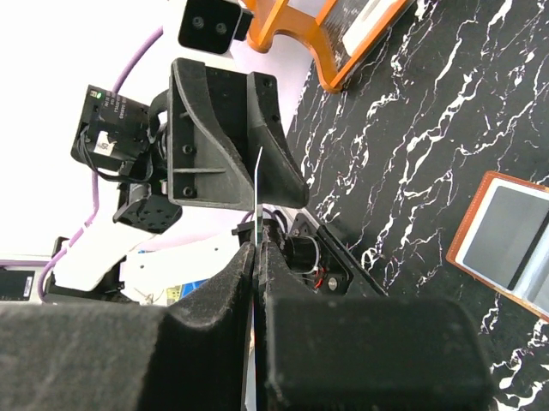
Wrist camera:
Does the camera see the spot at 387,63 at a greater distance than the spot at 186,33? Yes.
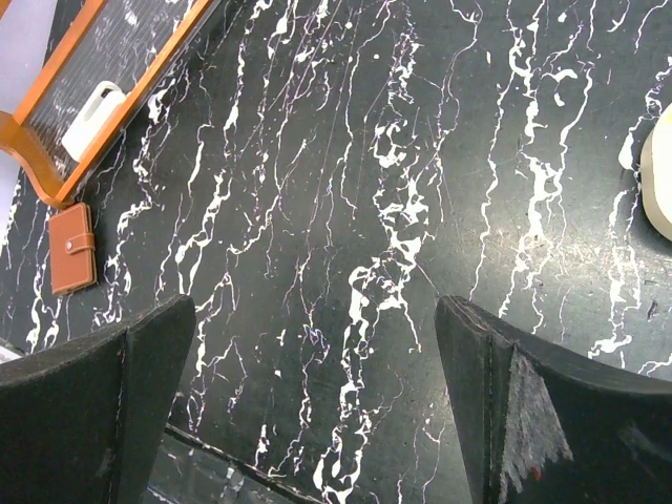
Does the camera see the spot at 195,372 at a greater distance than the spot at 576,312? Yes.
